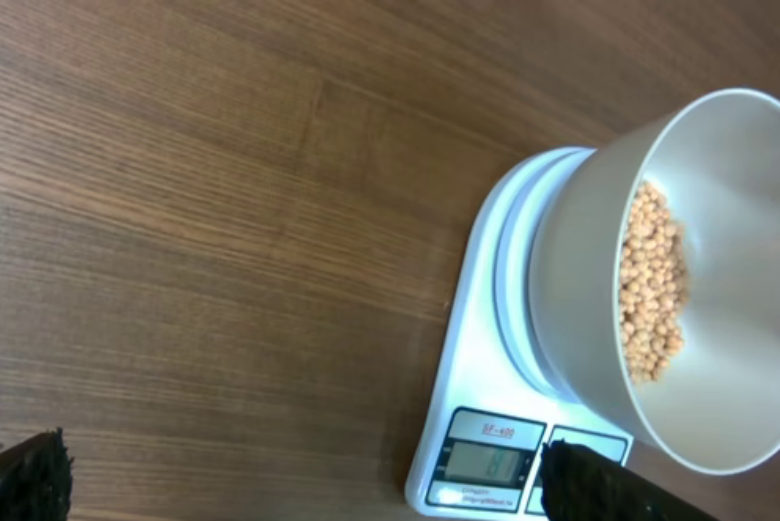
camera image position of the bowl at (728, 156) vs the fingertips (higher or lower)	higher
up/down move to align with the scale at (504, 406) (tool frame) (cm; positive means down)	10
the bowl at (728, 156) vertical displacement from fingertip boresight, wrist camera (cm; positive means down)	-2
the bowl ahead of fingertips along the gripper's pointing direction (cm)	19
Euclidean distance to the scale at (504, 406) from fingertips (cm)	20
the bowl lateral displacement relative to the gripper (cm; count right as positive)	21
